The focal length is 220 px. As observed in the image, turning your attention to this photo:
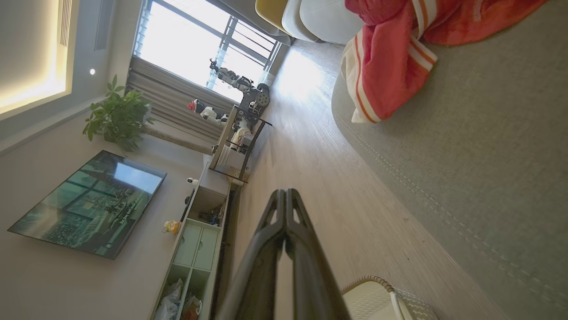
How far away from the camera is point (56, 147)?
2375mm

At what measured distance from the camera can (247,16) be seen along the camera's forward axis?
122.35 inches

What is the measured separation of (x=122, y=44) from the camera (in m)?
3.20

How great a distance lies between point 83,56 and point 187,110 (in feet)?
4.75

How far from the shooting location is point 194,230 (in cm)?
189.6

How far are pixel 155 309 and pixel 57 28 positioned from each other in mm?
3204

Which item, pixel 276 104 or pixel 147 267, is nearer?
pixel 147 267

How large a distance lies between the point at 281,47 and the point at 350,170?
316.1 centimetres

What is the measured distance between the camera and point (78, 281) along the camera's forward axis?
5.070 feet

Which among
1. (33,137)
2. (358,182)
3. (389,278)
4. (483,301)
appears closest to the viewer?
(483,301)

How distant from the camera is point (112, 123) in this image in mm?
2681

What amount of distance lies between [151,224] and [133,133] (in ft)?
4.49

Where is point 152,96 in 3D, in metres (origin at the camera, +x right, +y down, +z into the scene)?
(-2.101, -1.016, 3.531)

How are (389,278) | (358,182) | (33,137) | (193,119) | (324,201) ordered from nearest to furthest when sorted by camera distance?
(389,278)
(358,182)
(324,201)
(33,137)
(193,119)

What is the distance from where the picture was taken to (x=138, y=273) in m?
1.75

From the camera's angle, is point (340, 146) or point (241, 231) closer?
point (340, 146)

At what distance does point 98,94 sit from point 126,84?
42.8cm

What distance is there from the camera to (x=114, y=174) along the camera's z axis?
2.33 metres

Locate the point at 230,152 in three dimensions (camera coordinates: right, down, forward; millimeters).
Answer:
(-612, -83, 2551)

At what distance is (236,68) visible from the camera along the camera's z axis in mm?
3547

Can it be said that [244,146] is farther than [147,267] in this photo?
Yes

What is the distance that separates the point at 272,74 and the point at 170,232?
2744mm

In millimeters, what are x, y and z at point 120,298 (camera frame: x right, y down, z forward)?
(-1191, 1019, 1578)
